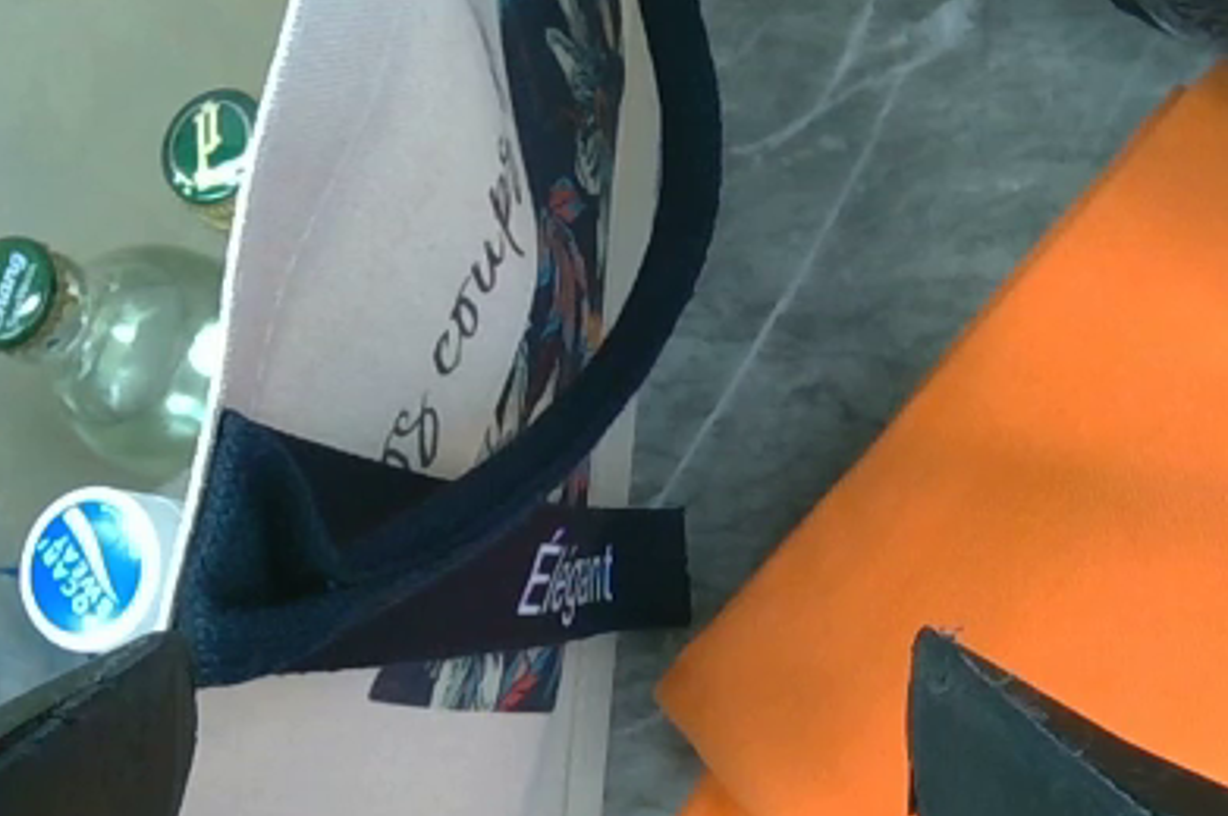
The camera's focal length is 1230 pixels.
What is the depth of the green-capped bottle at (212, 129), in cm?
25.0
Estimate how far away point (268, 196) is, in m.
0.17
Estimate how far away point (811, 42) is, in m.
0.42
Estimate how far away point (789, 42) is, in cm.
41.8
